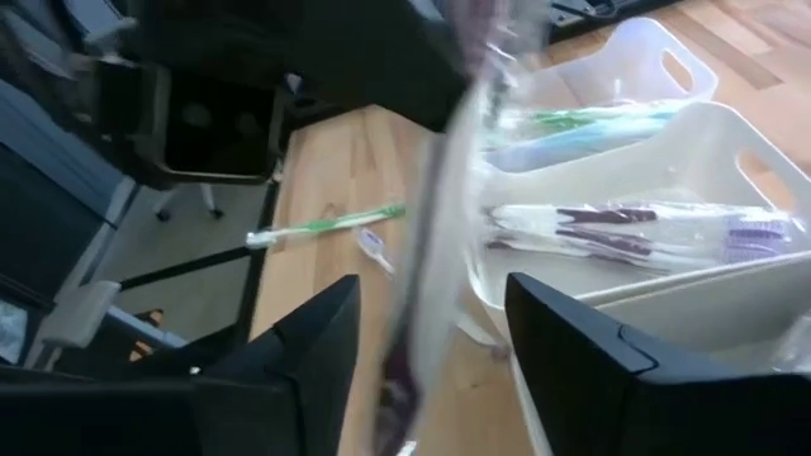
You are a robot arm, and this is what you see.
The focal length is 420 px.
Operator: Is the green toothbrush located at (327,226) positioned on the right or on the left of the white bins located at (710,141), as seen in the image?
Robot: left
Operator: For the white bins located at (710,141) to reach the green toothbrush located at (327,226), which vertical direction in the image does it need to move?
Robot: down
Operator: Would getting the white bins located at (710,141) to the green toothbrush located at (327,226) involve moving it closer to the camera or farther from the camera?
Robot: farther
